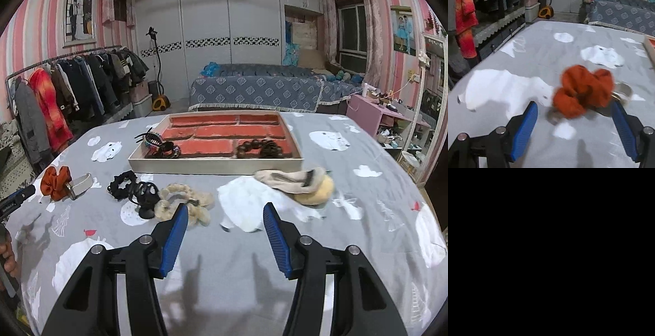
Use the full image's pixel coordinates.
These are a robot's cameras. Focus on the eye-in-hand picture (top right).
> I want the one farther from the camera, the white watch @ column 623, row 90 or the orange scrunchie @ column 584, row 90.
Between the white watch @ column 623, row 90 and the orange scrunchie @ column 584, row 90, the greater distance from the camera belongs to the white watch.
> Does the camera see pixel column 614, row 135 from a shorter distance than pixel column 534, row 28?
yes
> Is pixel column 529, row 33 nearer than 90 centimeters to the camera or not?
yes
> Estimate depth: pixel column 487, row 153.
Pixel column 487, row 153 has a depth from the camera of 6.1 centimeters.
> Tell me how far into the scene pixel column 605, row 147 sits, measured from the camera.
The z-distance from the camera to pixel column 605, row 147 is 17.0 centimeters.
